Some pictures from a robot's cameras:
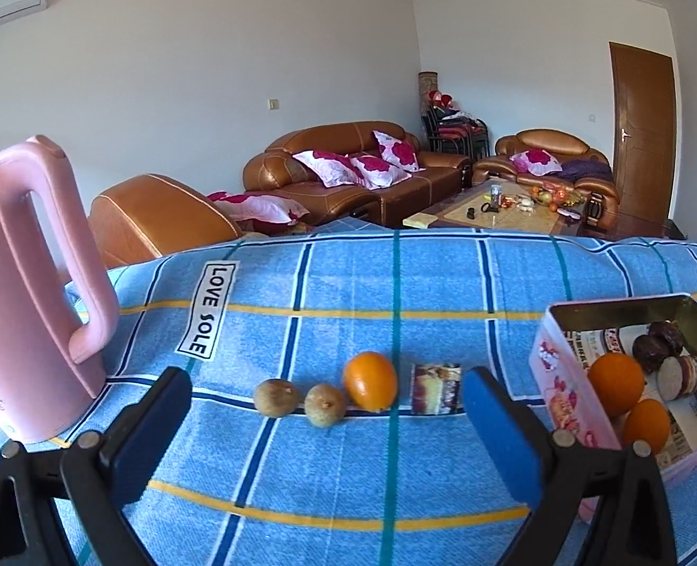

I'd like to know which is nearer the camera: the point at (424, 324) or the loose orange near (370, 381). loose orange near (370, 381)
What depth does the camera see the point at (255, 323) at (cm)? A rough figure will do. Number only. 25
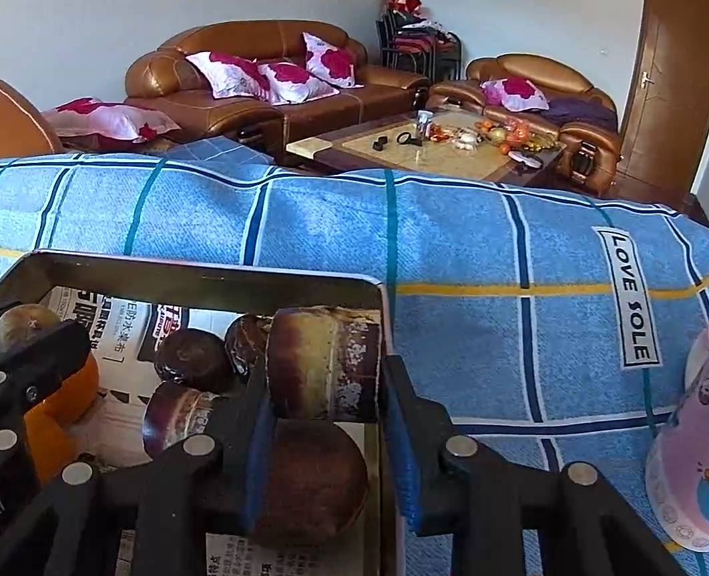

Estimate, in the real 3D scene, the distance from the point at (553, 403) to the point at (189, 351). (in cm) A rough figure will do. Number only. 18
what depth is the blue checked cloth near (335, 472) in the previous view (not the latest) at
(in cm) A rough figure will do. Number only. 16
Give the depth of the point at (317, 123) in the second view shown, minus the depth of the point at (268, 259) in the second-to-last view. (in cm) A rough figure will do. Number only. 184
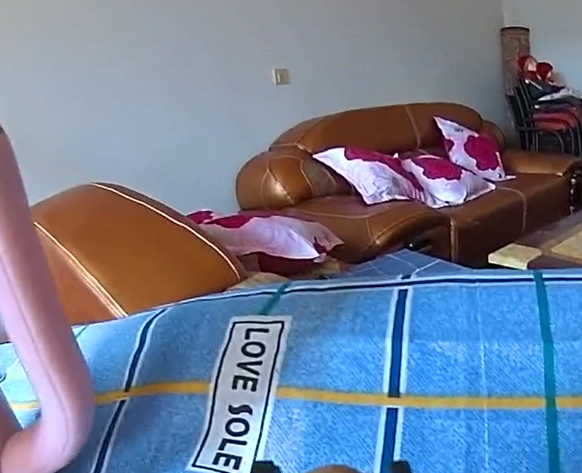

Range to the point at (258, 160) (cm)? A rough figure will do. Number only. 247
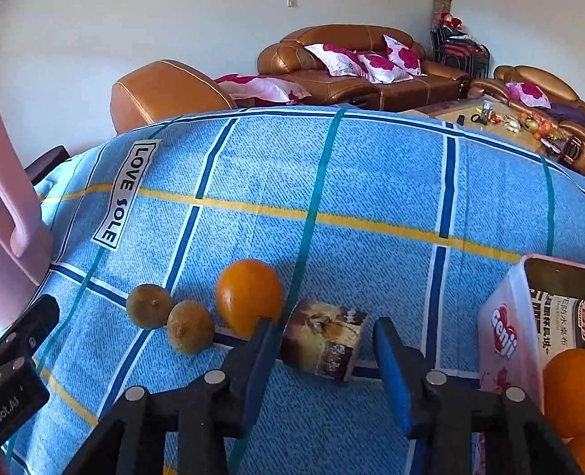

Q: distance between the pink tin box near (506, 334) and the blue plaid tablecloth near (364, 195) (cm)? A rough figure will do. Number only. 11
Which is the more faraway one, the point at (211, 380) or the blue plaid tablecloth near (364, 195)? blue plaid tablecloth near (364, 195)
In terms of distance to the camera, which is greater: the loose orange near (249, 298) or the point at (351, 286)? point at (351, 286)
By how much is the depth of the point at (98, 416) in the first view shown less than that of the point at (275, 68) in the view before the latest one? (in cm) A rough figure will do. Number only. 242
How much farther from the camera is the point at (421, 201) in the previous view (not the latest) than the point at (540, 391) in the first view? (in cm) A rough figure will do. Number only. 200
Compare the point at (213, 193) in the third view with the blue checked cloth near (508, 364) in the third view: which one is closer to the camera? blue checked cloth near (508, 364) in the third view
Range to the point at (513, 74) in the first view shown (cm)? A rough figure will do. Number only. 302
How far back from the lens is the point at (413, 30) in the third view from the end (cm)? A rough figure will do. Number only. 315
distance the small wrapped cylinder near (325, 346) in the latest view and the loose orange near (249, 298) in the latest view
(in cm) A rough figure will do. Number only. 4
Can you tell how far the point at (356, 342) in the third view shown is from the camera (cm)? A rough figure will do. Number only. 26
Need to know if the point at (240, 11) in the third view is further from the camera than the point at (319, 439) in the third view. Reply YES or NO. YES.
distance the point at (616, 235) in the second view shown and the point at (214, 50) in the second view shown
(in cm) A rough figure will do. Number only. 252
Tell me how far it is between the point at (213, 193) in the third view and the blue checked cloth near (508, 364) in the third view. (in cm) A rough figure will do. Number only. 230
